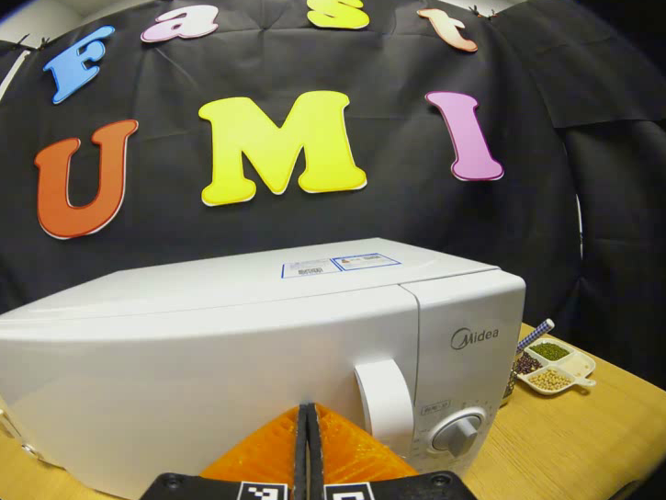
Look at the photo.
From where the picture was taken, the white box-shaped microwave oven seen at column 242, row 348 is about 119 mm away.
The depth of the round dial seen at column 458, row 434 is 140 mm.
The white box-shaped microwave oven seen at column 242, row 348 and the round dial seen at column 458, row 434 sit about 149 mm from each other.
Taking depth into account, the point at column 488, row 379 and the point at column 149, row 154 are 711 mm apart.
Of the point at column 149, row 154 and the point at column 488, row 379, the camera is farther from the point at column 149, row 154.
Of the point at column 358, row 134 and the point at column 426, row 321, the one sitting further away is the point at column 358, row 134.
